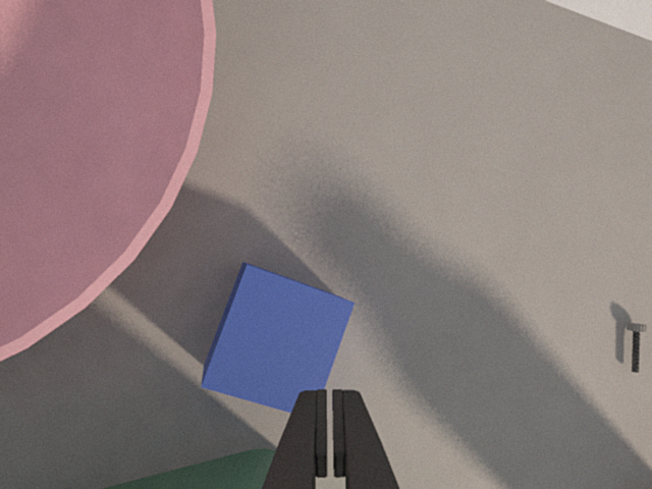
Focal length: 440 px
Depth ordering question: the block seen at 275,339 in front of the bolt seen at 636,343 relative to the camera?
yes

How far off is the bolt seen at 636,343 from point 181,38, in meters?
0.212 m

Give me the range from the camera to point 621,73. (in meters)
0.195 m

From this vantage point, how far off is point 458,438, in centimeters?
17.6 cm

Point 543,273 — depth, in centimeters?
18.5 cm

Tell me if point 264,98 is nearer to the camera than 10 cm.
no

